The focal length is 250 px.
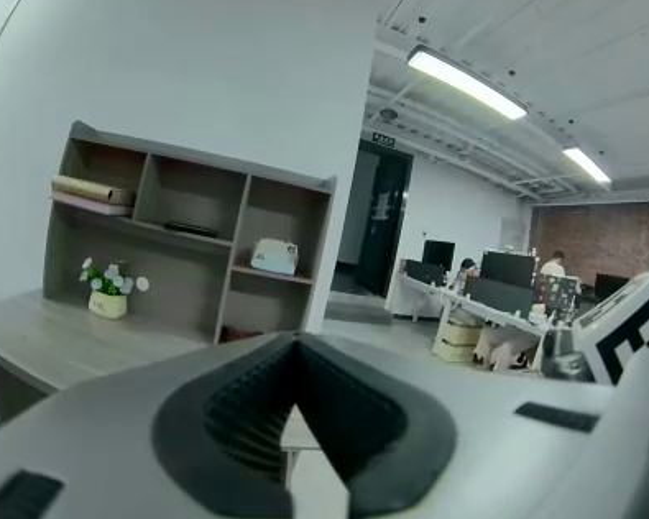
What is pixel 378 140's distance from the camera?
3067mm

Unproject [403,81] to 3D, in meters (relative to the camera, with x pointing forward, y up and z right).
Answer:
(2.086, 1.774, 0.858)

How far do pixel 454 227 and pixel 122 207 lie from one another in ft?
14.42

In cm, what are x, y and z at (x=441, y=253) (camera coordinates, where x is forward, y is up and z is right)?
(310.9, 4.3, 150.4)

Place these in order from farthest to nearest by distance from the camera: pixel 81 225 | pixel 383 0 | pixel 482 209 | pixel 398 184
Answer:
pixel 482 209, pixel 398 184, pixel 383 0, pixel 81 225

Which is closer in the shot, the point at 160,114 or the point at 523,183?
the point at 160,114

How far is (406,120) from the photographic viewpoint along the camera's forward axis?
9.848 ft

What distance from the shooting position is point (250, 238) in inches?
29.77

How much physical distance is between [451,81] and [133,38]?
6.357 ft

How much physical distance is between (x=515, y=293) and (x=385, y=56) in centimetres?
237.1

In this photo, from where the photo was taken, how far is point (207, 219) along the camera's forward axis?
2.332ft

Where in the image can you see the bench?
(45, 339)

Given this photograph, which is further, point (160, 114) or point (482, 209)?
point (482, 209)

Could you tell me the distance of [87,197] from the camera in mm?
480

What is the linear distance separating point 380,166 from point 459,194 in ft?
4.71

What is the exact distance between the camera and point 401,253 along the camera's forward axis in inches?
148.75

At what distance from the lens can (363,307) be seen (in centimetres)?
356.9

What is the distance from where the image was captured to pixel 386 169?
12.846 ft
